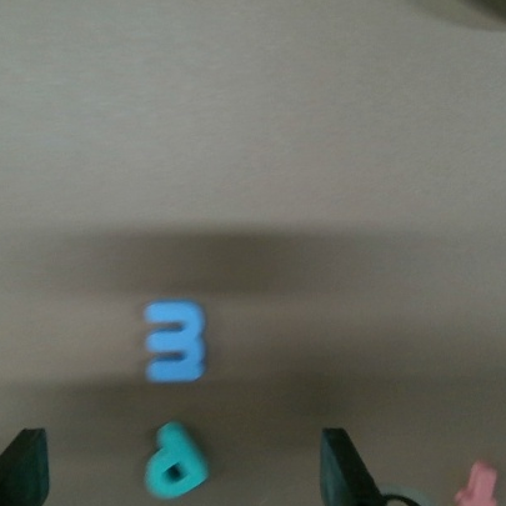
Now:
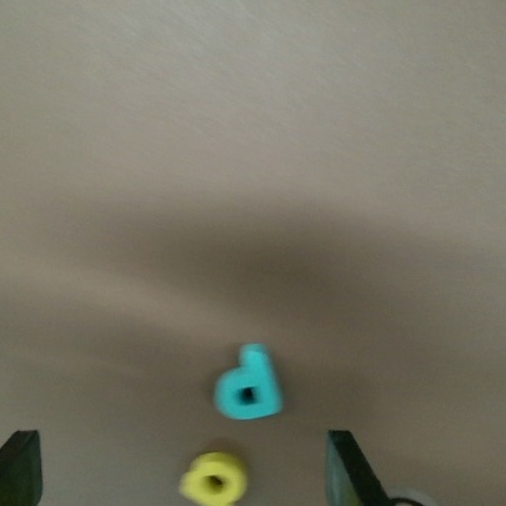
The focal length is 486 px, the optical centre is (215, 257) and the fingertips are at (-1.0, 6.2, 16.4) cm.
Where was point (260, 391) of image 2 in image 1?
[185, 465]
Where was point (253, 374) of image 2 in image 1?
[174, 451]
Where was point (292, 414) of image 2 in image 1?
[222, 475]
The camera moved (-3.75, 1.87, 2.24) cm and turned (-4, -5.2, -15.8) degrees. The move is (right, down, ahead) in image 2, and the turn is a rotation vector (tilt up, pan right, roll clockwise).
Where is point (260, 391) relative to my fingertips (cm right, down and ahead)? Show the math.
In image 1: (185, 465)
Lens distortion: small
With the camera's turn undone = (185, 465) rotated by (4, 5.2, 15.8) degrees = (180, 416)
Disparity in x = 180 − 260 = -80 px
Pixels from centre = 180 − 215 = -35 px
Depth = (focal length × move right − pixels from centre × move ahead) / disparity = (486 × (-3.75) − (-35) × 2.24) / (-80) = (-1822.5 − (-78.4)) / (-80) = -1744.1 / (-80) = 21.8 cm
Right of the camera = (x − centre x) × depth / focal length = (260 − 215) × 21.8 / 486 = 2.0 cm
Down from the camera = (y − centre y) × depth / focal length = (391 − 257) × 21.8 / 486 = 6.0 cm
From the fingertips = (right, down, depth) − fingertips = (2.0, 6.0, 21.8) − (-1.0, 6.2, 16.4) = (3.0, -0.2, 5.4) cm
If I closed now, would that point be between the fingertips? no
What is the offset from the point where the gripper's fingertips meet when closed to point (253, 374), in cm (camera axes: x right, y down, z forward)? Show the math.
In image 1: (174, 451)
Lens distortion: small
With the camera's turn undone = (174, 451) rotated by (4, 5.2, 15.8) degrees = (173, 400)
Disparity in x = 173 − 253 = -80 px
Pixels from centre = 173 − 215 = -42 px
Depth = (focal length × move right − pixels from centre × move ahead) / disparity = (486 × (-3.75) − (-42) × 2.24) / (-80) = (-1822.5 − (-94.08)) / (-80) = -1728.42 / (-80) = 21.6 cm
Right of the camera = (x − centre x) × depth / focal length = (253 − 215) × 21.6 / 486 = 1.7 cm
Down from the camera = (y − centre y) × depth / focal length = (374 − 257) × 21.6 / 486 = 5.2 cm
From the fingertips = (right, down, depth) − fingertips = (1.7, 5.2, 21.6) − (-1.0, 6.2, 16.4) = (2.7, -1.0, 5.2) cm
If I closed now, would that point be between the fingertips? no
